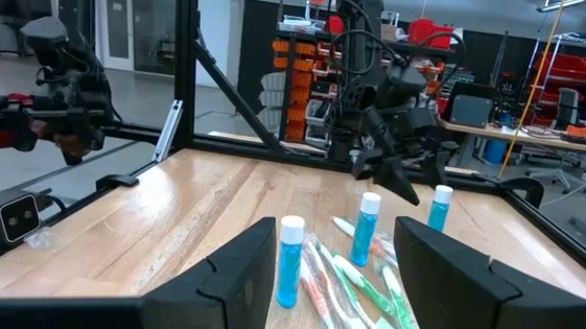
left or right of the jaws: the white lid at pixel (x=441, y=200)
right
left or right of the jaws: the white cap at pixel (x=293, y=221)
left
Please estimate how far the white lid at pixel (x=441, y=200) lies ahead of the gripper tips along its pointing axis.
about 29.0 cm
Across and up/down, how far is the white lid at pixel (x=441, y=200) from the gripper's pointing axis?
right by 16.4 cm, then down by 12.7 cm
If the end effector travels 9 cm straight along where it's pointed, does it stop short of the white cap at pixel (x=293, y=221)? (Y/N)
Y
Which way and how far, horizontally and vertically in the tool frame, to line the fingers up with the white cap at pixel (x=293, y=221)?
left by 2.0 cm, then down by 10.3 cm
